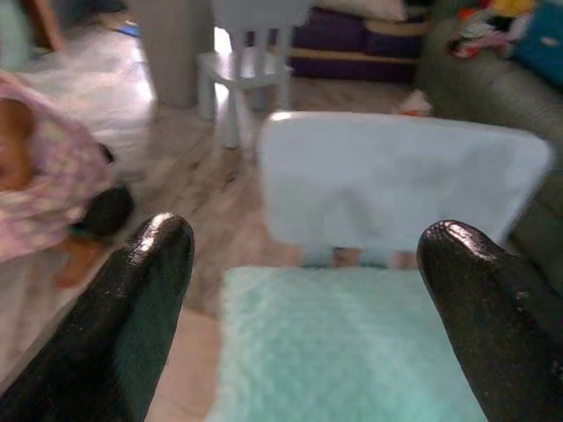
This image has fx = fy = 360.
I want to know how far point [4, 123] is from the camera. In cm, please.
It's about 81 centimeters away.

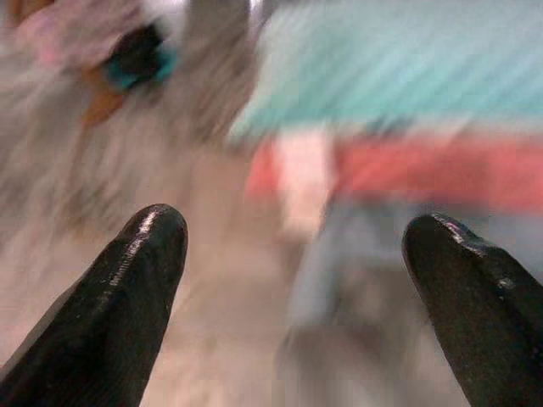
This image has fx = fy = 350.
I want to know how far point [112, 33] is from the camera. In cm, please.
It's about 96 centimeters away.

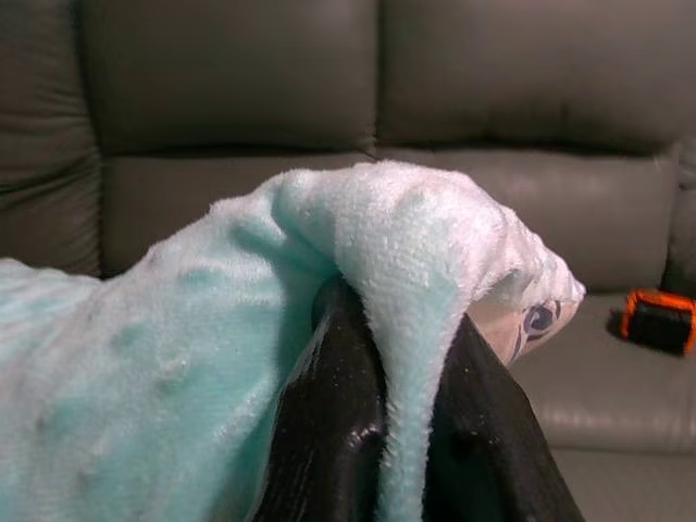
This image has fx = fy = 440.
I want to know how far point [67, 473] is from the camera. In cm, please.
It's about 9 centimeters away.

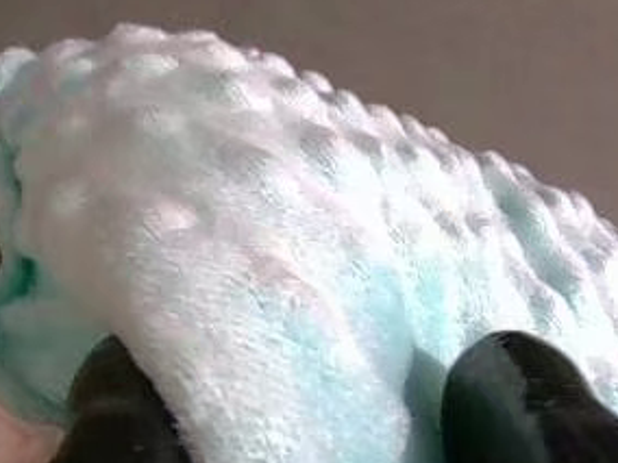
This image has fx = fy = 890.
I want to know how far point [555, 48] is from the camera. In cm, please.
It's about 42 centimeters away.

